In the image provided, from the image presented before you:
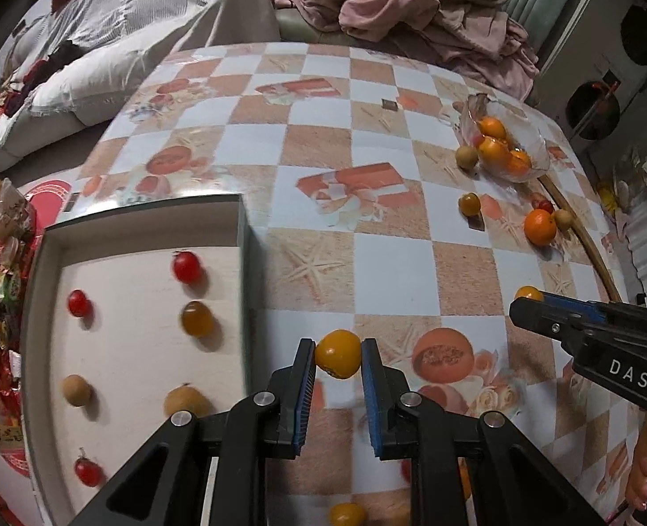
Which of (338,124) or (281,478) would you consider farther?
(338,124)

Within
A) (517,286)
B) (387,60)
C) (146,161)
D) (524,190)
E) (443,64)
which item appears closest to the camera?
(517,286)

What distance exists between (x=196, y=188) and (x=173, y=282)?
0.284 ft

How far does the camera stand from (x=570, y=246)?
233 millimetres

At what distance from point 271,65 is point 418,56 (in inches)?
22.12

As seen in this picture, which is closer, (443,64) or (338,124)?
(338,124)

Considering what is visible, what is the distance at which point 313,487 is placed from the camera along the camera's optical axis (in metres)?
0.132

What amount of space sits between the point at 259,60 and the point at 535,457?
0.472m

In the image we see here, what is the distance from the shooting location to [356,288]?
19.0 cm

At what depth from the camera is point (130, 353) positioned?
0.496ft

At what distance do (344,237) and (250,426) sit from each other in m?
0.159

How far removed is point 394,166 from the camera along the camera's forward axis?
0.243 meters

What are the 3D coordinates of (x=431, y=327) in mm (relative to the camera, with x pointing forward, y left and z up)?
(182, -77, -46)

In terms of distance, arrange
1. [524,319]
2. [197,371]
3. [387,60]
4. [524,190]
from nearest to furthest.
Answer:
[524,319], [197,371], [524,190], [387,60]

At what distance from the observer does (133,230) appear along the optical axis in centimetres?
18.3

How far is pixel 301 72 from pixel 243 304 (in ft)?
1.062

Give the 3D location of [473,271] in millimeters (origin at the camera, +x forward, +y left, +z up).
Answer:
(204, -125, -6)

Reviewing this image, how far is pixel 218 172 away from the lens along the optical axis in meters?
0.223

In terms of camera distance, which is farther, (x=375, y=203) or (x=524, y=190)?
(x=524, y=190)

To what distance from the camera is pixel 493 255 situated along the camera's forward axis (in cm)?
21.3

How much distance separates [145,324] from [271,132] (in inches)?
8.16

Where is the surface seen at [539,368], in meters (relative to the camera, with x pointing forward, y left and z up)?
(0.172, -0.190, -0.091)

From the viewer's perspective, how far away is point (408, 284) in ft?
0.638
